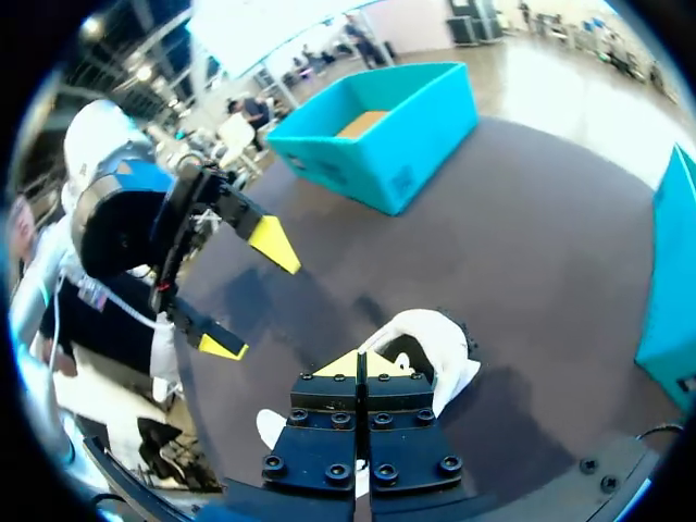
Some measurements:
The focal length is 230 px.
> So how far away from us is pixel (240,406) in this picture? A rough figure will do.
around 31 centimeters
> Which sits further from the lens, pixel (469,193) or pixel (194,127)?
pixel (194,127)
> distance camera pixel (256,123)
A rough figure will do.
around 275 centimeters
